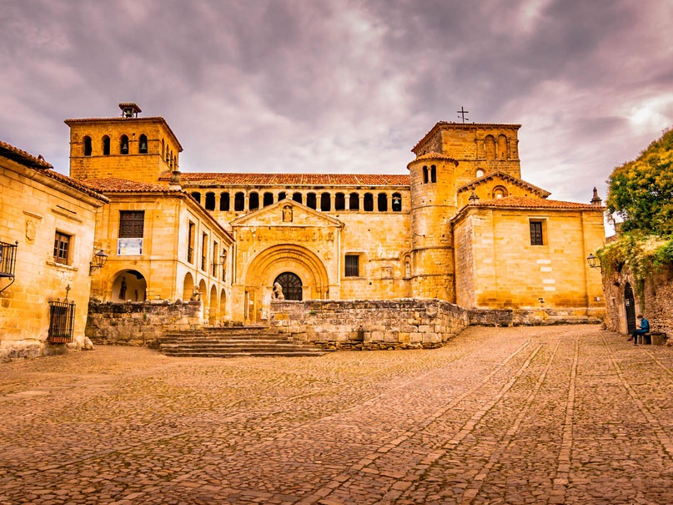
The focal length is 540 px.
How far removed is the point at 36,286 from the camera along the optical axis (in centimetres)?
1642

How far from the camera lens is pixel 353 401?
8769 millimetres

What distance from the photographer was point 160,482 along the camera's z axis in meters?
4.57

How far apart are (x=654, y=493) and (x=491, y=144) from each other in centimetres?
4058

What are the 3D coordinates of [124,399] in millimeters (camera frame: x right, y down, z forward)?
(-3438, 2387, 9090)

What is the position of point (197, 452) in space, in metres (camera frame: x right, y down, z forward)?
(-1.39, 2.01, 5.57)

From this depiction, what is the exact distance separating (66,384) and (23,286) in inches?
243

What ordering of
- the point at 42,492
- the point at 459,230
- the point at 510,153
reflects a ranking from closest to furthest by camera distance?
the point at 42,492 < the point at 459,230 < the point at 510,153

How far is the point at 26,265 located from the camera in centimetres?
1596

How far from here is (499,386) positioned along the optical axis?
9.94 m

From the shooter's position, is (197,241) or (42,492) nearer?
(42,492)

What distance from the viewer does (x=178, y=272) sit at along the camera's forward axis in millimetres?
25224

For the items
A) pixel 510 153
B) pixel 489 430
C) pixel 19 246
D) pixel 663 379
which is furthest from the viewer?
pixel 510 153

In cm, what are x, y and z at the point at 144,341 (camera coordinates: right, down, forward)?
(-712, 332, 2074)

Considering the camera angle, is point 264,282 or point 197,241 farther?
point 264,282

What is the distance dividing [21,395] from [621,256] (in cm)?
1924

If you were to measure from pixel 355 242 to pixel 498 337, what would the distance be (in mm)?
19724

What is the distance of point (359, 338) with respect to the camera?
18625mm

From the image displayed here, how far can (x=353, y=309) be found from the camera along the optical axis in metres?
18.7

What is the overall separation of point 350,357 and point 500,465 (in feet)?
37.2

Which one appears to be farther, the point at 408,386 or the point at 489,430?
the point at 408,386

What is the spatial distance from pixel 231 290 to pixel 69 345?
60.7 ft

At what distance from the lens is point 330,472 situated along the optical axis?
15.8 ft
